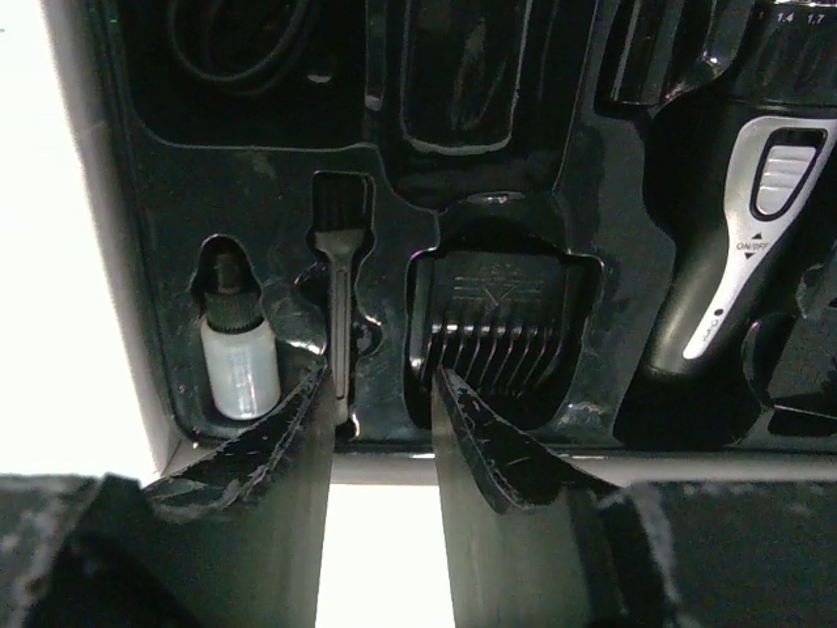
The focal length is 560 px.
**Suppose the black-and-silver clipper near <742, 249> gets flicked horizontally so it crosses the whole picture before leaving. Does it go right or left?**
left

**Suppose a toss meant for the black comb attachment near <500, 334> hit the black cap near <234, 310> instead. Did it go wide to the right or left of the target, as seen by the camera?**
left

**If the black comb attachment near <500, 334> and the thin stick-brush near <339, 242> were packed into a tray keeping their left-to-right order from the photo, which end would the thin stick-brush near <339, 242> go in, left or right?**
left

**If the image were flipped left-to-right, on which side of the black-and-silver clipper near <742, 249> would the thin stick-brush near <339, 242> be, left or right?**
right

